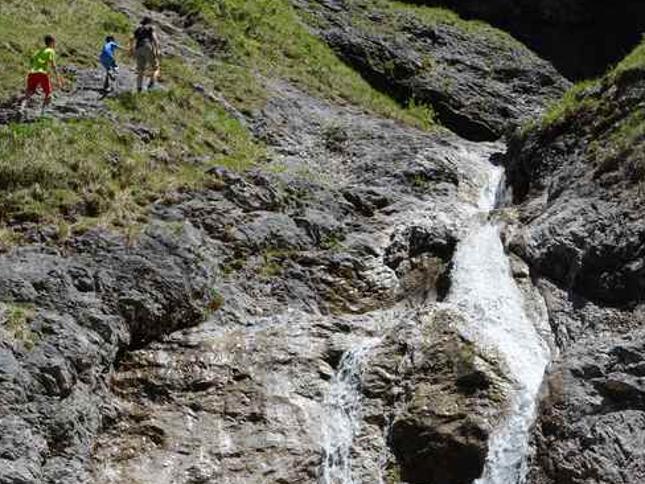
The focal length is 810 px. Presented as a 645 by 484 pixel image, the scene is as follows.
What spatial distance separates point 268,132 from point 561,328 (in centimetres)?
1274

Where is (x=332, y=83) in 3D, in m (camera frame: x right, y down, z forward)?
(0.39, -6.35, 32.67)

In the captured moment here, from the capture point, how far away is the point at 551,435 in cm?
1415

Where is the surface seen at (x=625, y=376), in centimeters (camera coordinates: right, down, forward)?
(534, 236, 1442)

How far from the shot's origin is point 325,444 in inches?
589

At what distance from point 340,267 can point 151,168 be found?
17.8 feet

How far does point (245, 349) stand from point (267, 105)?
13.4 metres

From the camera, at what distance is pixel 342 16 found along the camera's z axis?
39.1m

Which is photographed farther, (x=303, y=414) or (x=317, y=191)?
(x=317, y=191)

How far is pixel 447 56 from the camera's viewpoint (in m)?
38.7

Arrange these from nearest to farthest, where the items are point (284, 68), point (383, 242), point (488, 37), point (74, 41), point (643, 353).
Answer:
point (643, 353) → point (383, 242) → point (74, 41) → point (284, 68) → point (488, 37)

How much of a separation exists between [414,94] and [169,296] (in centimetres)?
2131

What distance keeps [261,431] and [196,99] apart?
1322 cm

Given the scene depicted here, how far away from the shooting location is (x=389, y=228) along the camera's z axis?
872 inches

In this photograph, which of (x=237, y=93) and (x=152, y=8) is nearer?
(x=237, y=93)

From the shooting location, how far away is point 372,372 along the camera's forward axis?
16.2 m

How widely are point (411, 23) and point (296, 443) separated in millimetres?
29381

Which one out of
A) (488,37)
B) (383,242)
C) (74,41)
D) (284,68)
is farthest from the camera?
(488,37)

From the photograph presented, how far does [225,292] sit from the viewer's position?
59.9ft

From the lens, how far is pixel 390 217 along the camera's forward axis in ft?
74.7

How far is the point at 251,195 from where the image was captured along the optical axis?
69.6 feet

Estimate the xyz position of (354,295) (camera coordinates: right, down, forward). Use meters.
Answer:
(0.77, 1.27, 19.40)

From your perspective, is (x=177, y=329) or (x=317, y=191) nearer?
(x=177, y=329)
